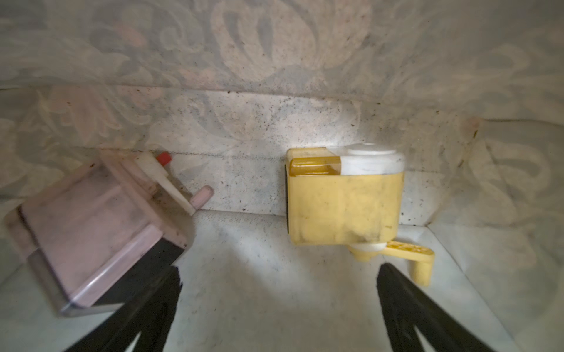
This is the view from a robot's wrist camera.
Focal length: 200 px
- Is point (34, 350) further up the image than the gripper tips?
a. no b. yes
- a. no
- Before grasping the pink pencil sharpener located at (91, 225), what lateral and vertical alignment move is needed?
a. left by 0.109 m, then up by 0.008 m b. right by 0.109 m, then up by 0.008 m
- a. left by 0.109 m, then up by 0.008 m
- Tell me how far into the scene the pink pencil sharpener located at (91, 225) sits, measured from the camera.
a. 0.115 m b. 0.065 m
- a. 0.115 m
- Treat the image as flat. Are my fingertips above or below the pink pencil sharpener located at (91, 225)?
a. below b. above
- a. below
